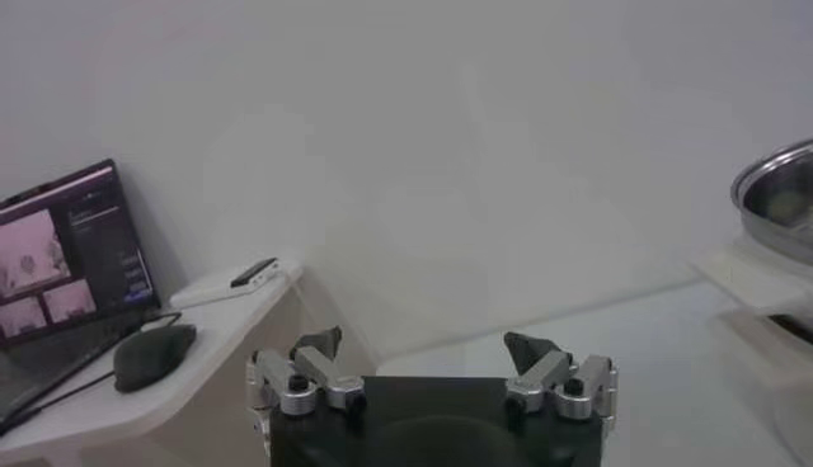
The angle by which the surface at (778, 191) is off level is 74°.
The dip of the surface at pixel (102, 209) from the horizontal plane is 78°.
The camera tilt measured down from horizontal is 17°.
